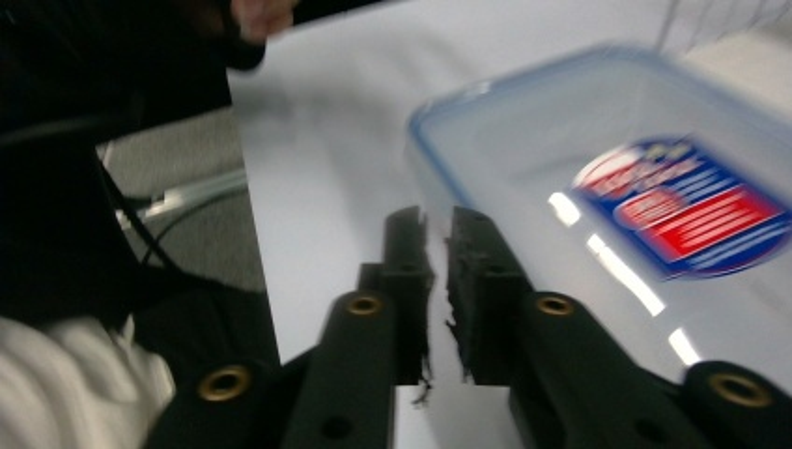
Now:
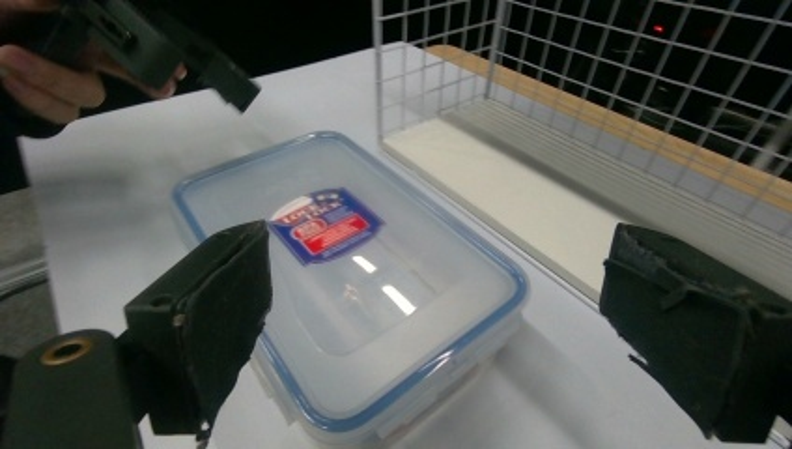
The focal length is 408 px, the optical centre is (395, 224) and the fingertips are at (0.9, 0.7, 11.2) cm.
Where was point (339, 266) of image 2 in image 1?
[736, 292]
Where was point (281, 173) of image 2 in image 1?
[568, 106]
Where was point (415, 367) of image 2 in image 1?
out of view
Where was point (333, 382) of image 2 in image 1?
out of view
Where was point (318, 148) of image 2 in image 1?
[617, 70]
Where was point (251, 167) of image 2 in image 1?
[517, 94]
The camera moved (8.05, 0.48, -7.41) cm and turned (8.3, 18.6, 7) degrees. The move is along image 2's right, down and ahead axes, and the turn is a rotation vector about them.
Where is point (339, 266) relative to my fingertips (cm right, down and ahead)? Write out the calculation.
In image 1: (736, 292)
Lens distortion: small
With the camera's turn undone = (736, 292) rotated by (-8.3, -18.6, -7) degrees = (567, 308)
Shift in x = 567 - 339 = 228 px
Pixels from centre = 567 - 395 = 172 px
Depth = (focal length * move right - pixels from centre * move ahead) / shift = (408 * 8.05 - 172 * (-7.41)) / 228 = (3284.4 - (-1274.52)) / 228 = 4558.92 / 228 = 20.0 cm
Right of the camera = (x - centre x) * depth / focal length = (339 - 395) * 20.0 / 408 = -2.7 cm
Down from the camera = (y - centre y) * depth / focal length = (266 - 224) * 20.0 / 408 = 2.1 cm
Offset = (right, down, depth) - fingertips = (-2.7, 2.1, 20.0) - (0.9, 0.7, 11.2) = (-3.6, 1.4, 8.8) cm
Between the fingers? no
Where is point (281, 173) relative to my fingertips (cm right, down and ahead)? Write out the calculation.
In image 1: (568, 106)
Lens distortion: small
With the camera's turn undone = (568, 106) rotated by (-8.3, -18.6, -7) degrees = (413, 164)
Shift in x = 413 - 281 = 132 px
Pixels from centre = 413 - 395 = 18 px
Depth = (focal length * move right - pixels from centre * move ahead) / shift = (408 * 8.05 - 18 * (-7.41)) / 132 = (3284.4 - (-133.38)) / 132 = 3417.78 / 132 = 25.9 cm
Right of the camera = (x - centre x) * depth / focal length = (281 - 395) * 25.9 / 408 = -7.2 cm
Down from the camera = (y - centre y) * depth / focal length = (173 - 224) * 25.9 / 408 = -3.2 cm
Offset = (right, down, depth) - fingertips = (-7.2, -3.2, 25.9) - (0.9, 0.7, 11.2) = (-8.1, -3.9, 14.7) cm
Between the fingers? no
